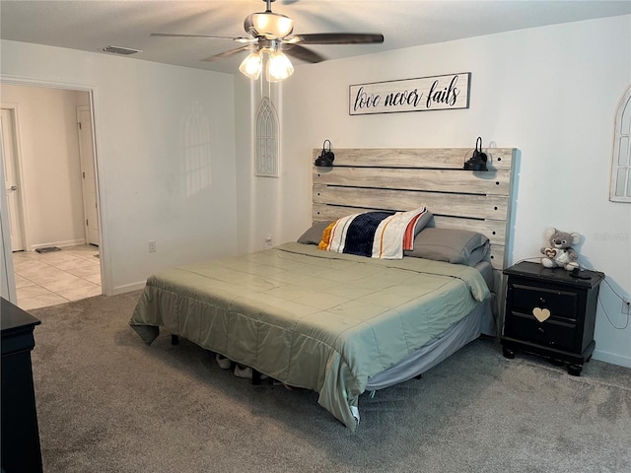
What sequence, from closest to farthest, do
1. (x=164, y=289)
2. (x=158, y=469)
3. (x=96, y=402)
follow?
(x=158, y=469)
(x=96, y=402)
(x=164, y=289)

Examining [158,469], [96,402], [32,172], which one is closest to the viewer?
[158,469]

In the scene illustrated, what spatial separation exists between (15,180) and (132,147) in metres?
2.84

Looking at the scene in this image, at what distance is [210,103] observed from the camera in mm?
5328

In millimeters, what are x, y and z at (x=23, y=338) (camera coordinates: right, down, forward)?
(-832, 290, 1408)

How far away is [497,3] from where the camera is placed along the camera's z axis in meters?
2.88

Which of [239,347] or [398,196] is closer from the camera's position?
[239,347]

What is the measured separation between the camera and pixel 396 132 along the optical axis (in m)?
4.20

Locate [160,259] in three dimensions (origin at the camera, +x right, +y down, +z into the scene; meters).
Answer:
(-1.61, 0.24, 5.12)

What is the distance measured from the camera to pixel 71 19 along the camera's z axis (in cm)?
331

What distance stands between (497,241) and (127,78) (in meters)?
3.60

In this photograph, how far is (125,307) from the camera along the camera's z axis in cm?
438

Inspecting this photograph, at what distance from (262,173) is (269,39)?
2604mm

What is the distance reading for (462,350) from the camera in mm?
3545

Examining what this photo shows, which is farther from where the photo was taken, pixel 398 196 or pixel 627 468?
pixel 398 196

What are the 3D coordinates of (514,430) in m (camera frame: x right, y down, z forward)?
(1.01, 0.99, 2.52)

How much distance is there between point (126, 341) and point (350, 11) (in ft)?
9.03

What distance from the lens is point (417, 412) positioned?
2.69 meters

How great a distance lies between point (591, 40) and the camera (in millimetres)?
3207

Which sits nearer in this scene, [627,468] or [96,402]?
[627,468]

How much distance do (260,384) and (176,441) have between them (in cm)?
67

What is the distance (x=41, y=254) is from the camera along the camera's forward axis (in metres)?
6.51

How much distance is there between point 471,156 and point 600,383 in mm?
1761
